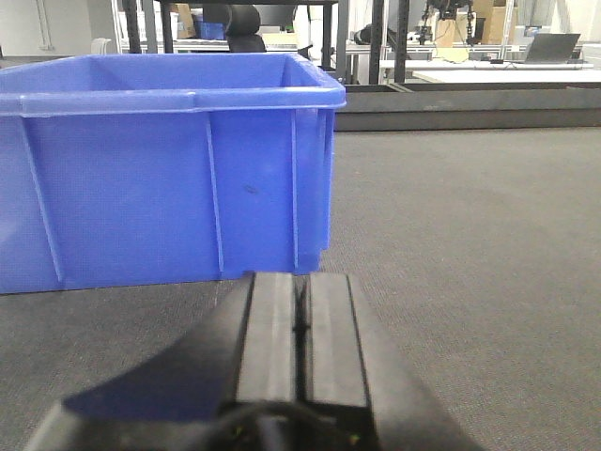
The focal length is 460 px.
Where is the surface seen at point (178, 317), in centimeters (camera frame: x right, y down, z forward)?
(-8.5, 8.7, 36.0)

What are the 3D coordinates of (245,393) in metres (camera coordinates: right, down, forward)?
(-0.007, 0.029, 0.072)

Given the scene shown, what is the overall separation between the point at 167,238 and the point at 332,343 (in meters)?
0.32

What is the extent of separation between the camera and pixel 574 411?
27.5 cm

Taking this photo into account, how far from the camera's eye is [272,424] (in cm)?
6.9

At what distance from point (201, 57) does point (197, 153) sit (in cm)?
43.6

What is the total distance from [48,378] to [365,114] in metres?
0.81

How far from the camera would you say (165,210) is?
0.38 metres

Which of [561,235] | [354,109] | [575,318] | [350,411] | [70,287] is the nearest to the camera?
[350,411]

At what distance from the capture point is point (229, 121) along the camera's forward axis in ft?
1.18

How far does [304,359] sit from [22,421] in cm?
25.8

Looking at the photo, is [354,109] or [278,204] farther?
[354,109]

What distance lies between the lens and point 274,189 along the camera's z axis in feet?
1.26

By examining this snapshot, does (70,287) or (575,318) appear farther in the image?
(70,287)

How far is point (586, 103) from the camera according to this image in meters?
1.01

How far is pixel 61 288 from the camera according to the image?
0.40m

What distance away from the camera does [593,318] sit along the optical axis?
14.35 inches

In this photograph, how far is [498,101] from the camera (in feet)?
3.26

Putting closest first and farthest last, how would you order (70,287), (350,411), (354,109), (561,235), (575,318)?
(350,411) < (575,318) < (70,287) < (561,235) < (354,109)

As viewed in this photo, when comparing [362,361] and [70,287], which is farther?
[70,287]

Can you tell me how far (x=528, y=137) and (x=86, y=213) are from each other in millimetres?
881

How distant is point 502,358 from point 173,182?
27.4cm

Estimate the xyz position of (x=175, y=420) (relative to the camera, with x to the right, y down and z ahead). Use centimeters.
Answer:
(-1.5, 2.8, 6.0)
